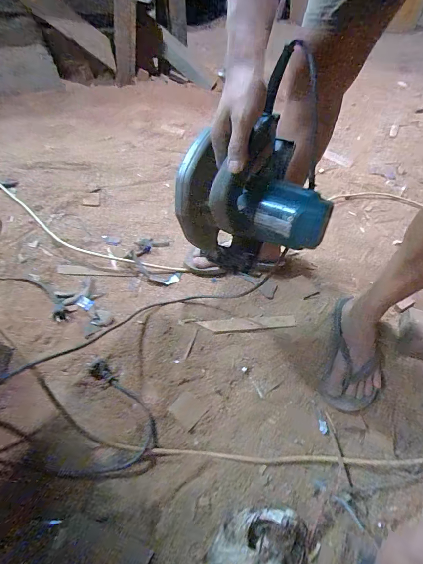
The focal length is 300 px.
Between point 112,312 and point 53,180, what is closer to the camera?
point 112,312

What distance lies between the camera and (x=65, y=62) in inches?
56.36

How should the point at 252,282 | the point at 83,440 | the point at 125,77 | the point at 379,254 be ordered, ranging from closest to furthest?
the point at 83,440
the point at 252,282
the point at 379,254
the point at 125,77

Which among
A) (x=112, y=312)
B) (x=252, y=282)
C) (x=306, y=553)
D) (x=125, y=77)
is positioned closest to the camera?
(x=306, y=553)

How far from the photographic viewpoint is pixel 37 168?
1050mm

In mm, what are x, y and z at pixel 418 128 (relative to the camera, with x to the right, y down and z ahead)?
(981, -729, 1435)

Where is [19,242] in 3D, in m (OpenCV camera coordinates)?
(-0.543, -0.112, 0.856)

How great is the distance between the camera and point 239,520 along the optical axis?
50.4cm

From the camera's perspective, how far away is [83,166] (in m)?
1.088

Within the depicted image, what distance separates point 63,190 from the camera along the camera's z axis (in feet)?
3.284

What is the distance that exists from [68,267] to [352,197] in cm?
98.0

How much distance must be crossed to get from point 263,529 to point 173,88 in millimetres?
1708

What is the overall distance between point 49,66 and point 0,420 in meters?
1.548

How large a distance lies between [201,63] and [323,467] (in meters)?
1.843

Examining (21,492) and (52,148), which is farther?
(52,148)

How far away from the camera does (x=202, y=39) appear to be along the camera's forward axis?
1.609 m

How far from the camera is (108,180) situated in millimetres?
1048

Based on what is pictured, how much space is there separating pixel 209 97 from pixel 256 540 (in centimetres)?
180.1

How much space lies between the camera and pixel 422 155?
4.384 feet

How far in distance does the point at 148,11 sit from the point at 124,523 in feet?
6.265

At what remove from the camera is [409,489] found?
55.5cm

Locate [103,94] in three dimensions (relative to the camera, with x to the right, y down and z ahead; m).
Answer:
(-0.483, -0.835, 1.351)
